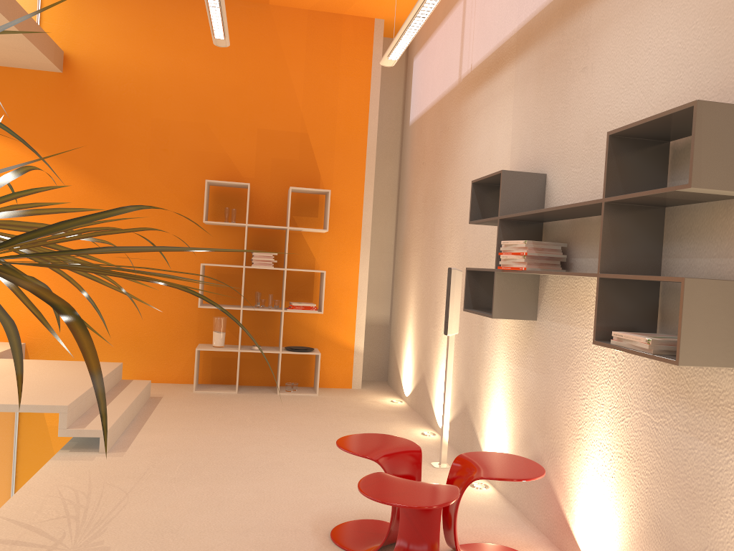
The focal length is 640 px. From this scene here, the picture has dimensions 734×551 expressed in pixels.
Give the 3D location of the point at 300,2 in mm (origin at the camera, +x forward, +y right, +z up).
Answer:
(6296, -657, 2702)

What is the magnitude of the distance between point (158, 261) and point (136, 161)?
1.00 meters

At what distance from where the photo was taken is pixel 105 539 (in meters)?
2.84

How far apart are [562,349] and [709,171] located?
4.62 ft

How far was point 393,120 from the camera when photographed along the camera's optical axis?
7149 mm

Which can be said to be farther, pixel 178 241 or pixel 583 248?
pixel 178 241

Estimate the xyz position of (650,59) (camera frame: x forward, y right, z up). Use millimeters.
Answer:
(2543, 1134, 865)

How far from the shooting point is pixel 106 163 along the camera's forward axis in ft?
20.2

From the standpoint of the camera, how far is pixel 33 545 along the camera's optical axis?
274 cm

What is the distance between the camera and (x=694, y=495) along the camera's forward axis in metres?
2.15

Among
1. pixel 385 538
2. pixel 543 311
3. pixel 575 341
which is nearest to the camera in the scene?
pixel 385 538

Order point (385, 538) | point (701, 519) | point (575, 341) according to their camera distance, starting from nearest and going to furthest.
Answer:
point (701, 519), point (385, 538), point (575, 341)

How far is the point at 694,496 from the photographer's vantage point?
2148 mm

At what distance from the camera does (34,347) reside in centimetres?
610

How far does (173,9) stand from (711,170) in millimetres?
5718

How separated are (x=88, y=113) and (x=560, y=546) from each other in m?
5.55

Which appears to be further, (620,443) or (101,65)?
(101,65)

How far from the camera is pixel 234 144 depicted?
6.37m

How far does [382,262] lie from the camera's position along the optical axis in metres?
7.17

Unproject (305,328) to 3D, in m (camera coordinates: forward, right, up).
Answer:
(6.54, -0.63, -0.54)

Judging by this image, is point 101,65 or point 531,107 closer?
point 531,107

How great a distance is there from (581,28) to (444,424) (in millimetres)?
2507

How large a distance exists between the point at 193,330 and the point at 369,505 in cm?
346
